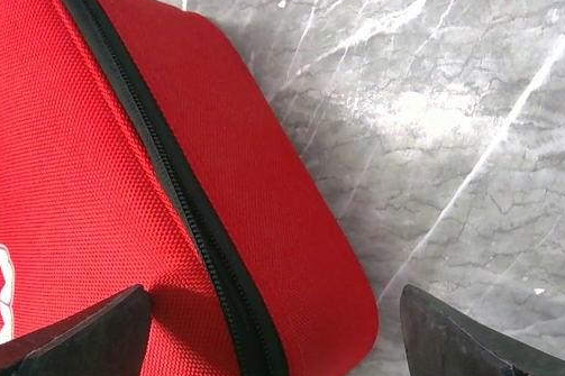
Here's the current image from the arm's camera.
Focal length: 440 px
(1) I need to know whether the black zipper at (253, 332) is less than 0.03 metres from the hand's fingertips.
Solution: Yep
